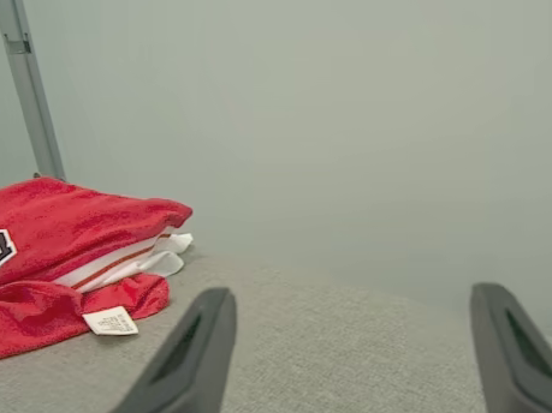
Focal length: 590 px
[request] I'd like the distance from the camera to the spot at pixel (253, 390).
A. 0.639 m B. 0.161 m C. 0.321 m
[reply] C
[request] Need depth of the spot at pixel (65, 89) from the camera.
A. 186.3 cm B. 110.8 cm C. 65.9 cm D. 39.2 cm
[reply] B
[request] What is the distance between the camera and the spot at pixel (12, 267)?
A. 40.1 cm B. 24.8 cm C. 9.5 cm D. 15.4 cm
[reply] A
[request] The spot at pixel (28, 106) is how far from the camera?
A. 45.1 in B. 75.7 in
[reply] A
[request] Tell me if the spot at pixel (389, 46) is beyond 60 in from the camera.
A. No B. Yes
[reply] A
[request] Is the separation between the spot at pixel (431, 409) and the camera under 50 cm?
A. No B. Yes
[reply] B
